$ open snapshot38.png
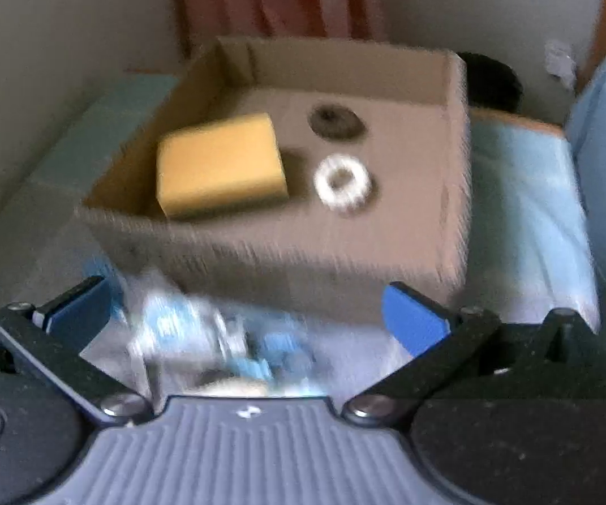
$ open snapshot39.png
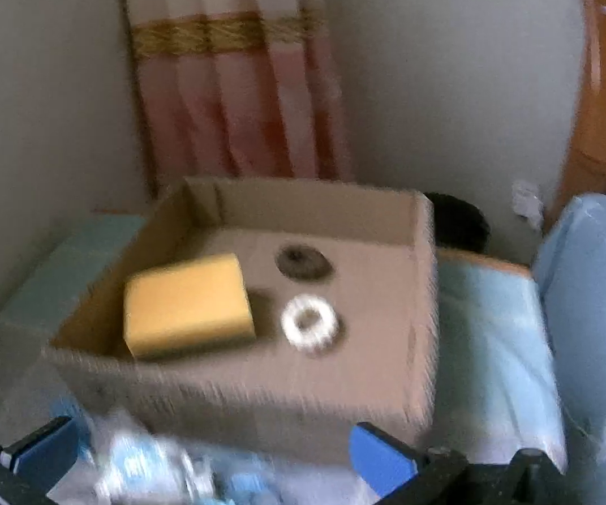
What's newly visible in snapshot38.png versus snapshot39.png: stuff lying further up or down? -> Down
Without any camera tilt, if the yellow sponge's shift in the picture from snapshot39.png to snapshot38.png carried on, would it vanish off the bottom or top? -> Top
